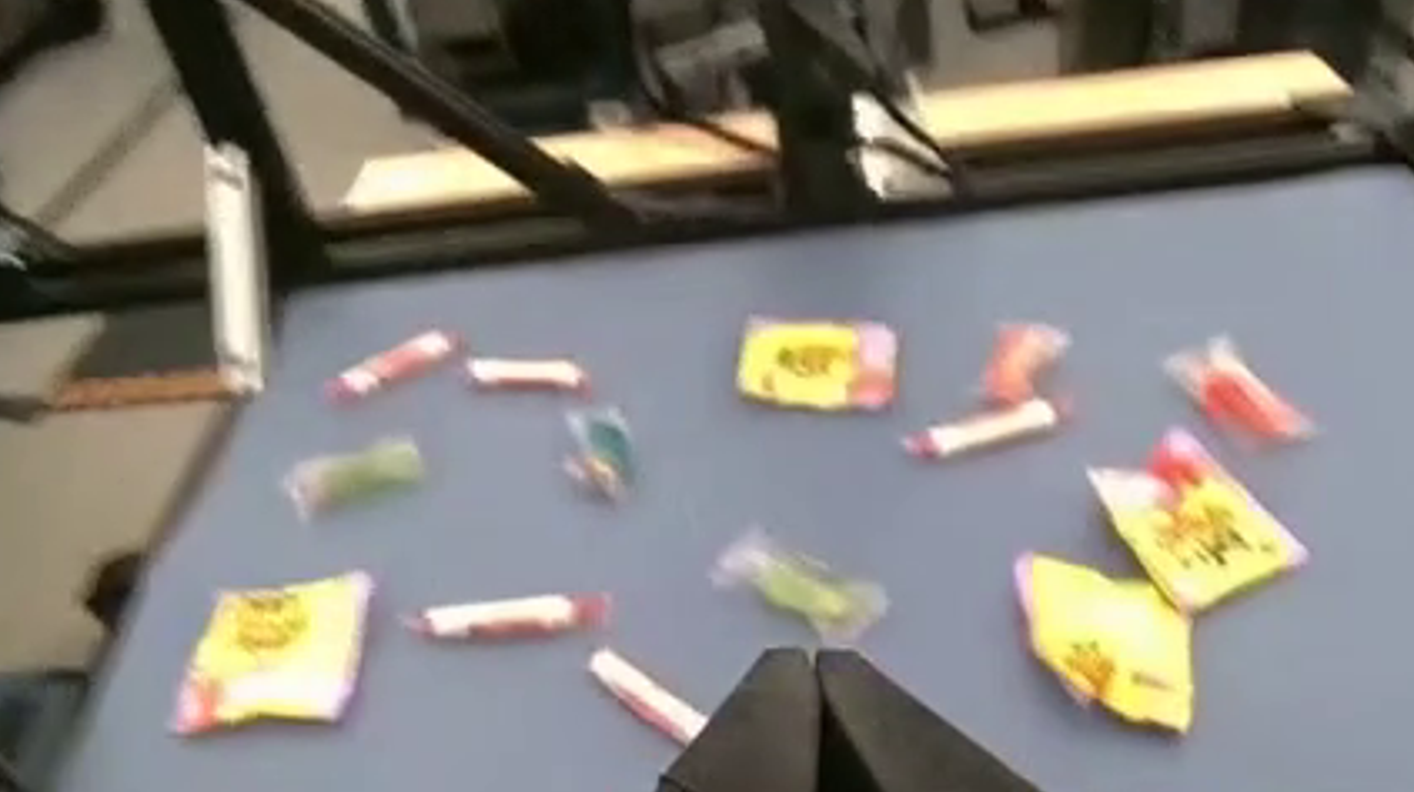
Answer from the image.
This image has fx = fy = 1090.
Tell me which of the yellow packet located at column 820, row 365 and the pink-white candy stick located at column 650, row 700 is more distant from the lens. yellow packet
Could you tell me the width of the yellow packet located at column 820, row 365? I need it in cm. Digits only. 8.5
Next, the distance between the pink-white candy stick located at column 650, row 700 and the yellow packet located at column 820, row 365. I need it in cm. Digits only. 23.2
